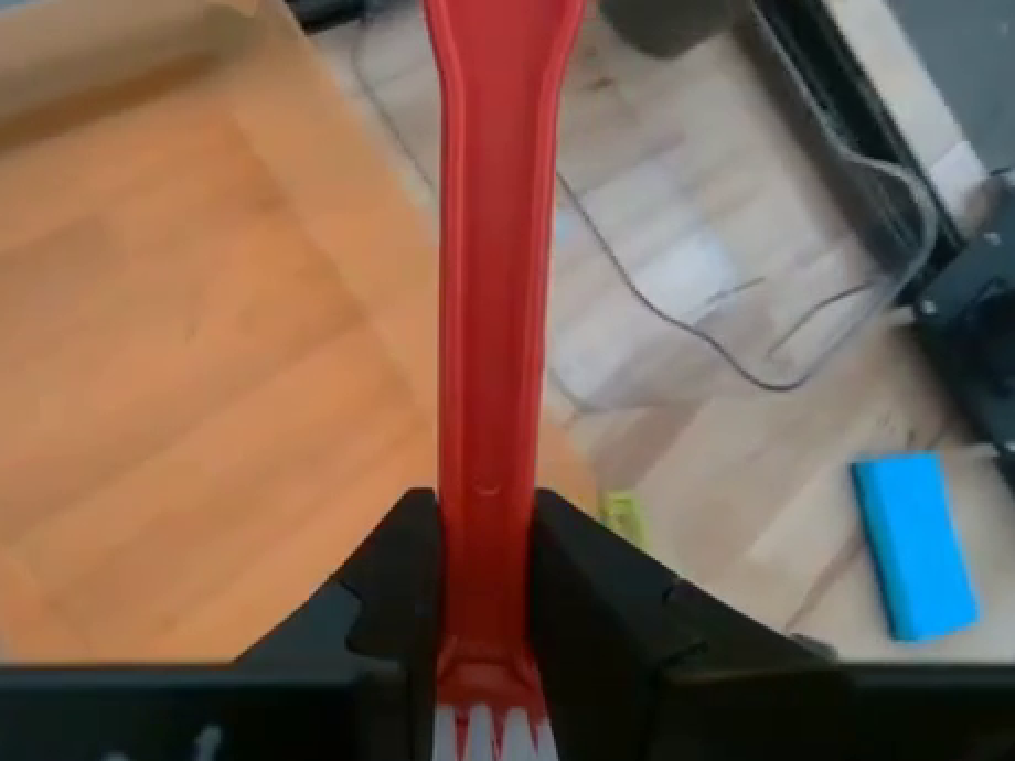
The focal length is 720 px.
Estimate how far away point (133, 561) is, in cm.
26.2
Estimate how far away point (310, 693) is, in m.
0.034
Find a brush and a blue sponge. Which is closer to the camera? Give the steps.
Brush: at (499, 40), depth ≈ 8.5 cm
Blue sponge: at (932, 605), depth ≈ 41.0 cm
Compare the depths: 8.5 < 41.0
Closer: brush
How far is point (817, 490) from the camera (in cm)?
41.5
